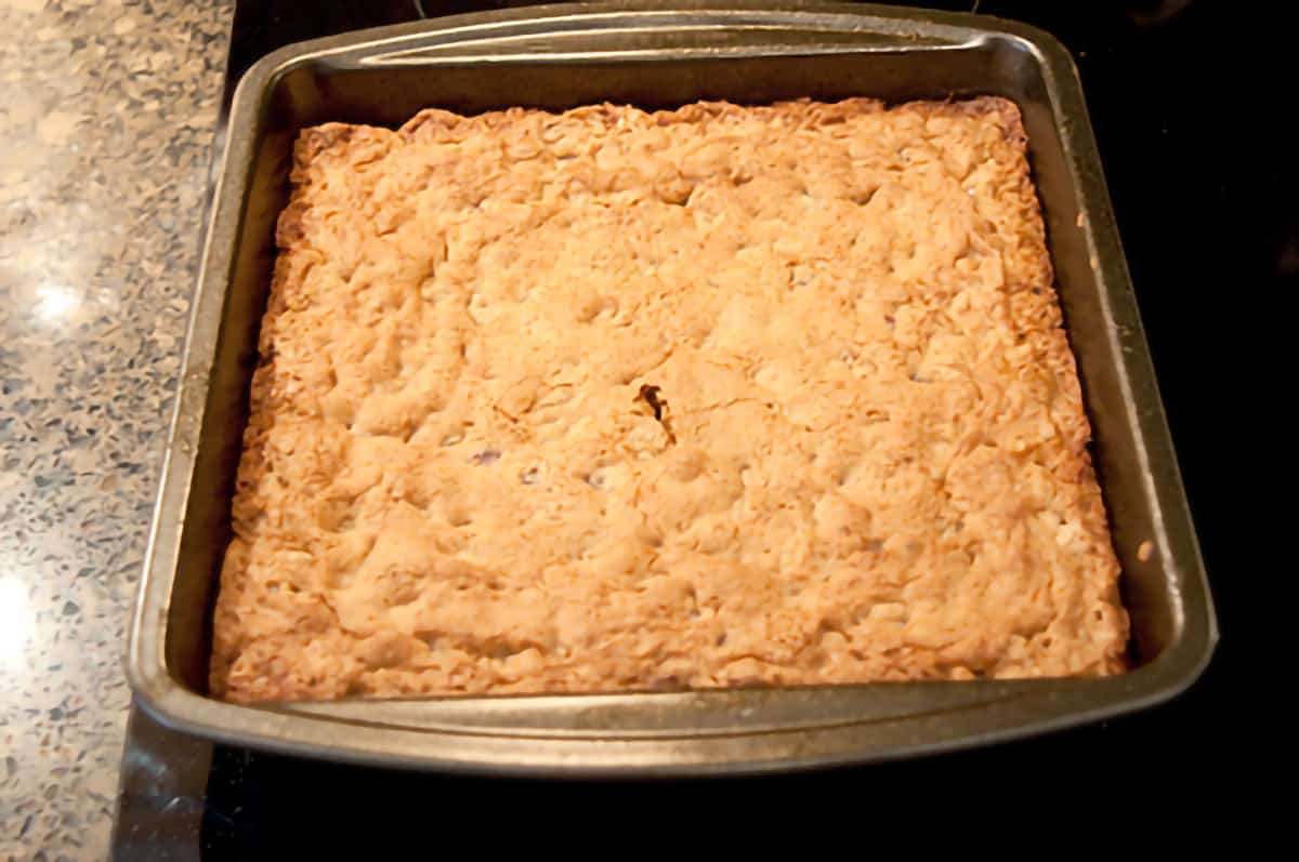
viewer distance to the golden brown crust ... 42 cm
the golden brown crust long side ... 21 cm
